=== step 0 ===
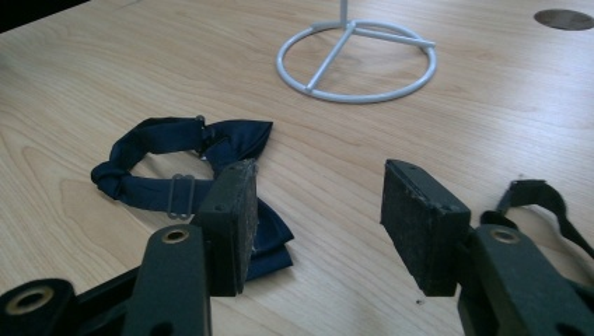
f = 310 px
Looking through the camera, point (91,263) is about 15.4 cm away.
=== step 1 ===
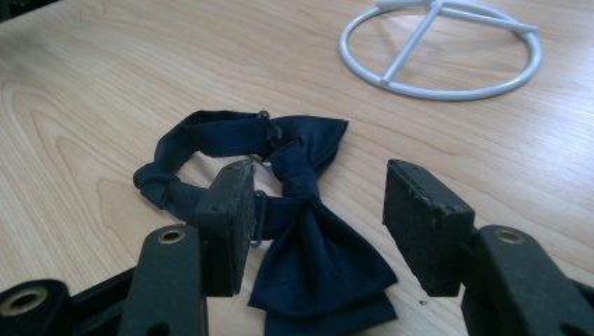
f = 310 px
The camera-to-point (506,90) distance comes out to 18.2 cm.
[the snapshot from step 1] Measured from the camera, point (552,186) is 14.0 cm away.
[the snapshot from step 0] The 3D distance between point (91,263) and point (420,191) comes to 16.2 cm.
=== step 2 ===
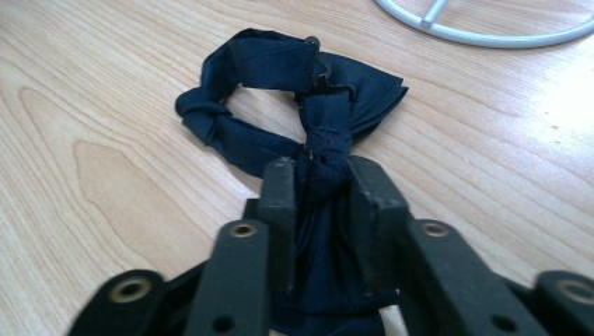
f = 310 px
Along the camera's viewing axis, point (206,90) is 12.7 cm out.
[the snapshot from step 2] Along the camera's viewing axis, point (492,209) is 10.7 cm out.
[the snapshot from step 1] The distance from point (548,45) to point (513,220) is 15.7 cm.
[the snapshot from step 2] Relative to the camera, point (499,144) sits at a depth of 12.1 cm.
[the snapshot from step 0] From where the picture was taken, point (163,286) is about 5.3 cm away.
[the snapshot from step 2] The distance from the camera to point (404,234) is 7.0 cm.
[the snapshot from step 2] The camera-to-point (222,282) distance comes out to 5.3 cm.
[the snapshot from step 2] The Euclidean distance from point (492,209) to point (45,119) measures 19.8 cm.
